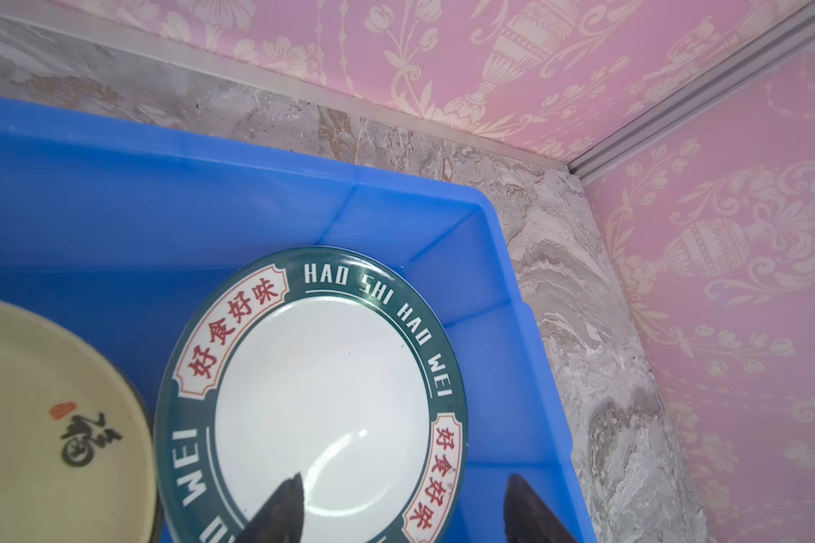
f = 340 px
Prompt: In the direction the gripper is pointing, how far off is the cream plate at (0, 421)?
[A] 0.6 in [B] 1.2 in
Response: [B] 1.2 in

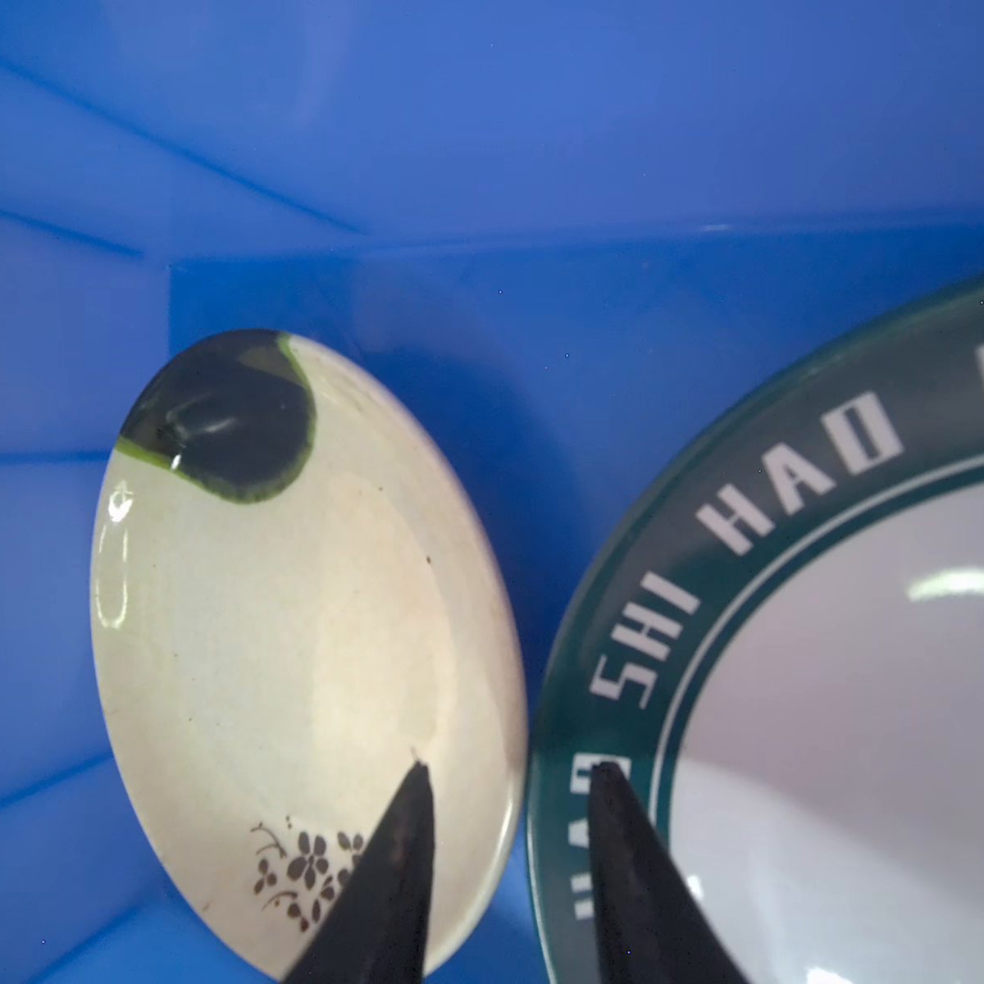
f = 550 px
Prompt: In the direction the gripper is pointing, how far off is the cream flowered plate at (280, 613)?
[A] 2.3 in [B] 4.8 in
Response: [A] 2.3 in

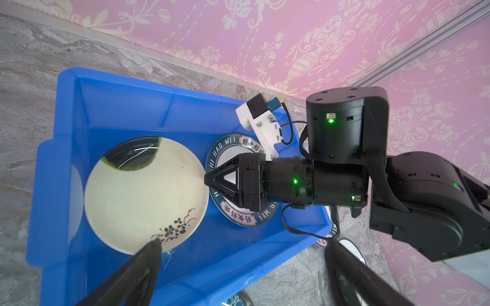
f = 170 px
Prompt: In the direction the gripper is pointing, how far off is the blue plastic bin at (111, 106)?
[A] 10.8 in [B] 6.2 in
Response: [B] 6.2 in

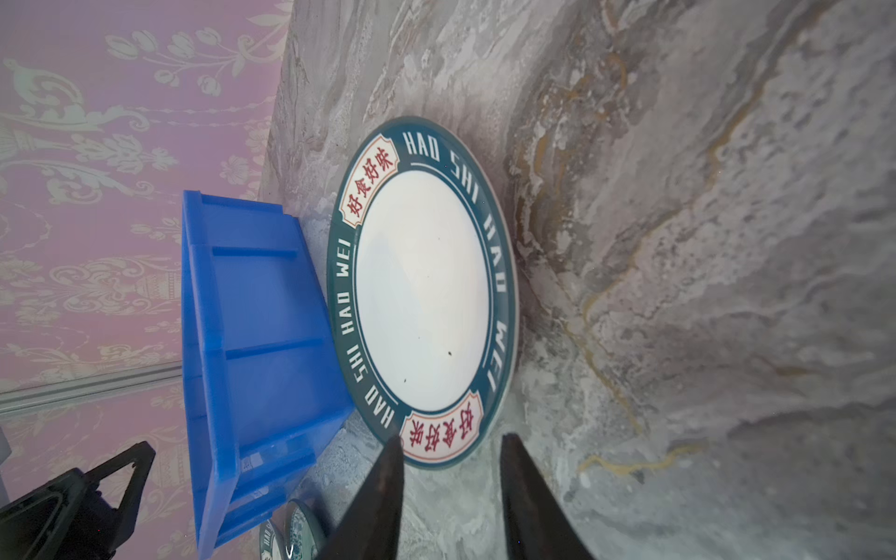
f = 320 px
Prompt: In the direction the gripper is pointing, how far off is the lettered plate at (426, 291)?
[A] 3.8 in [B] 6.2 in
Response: [A] 3.8 in

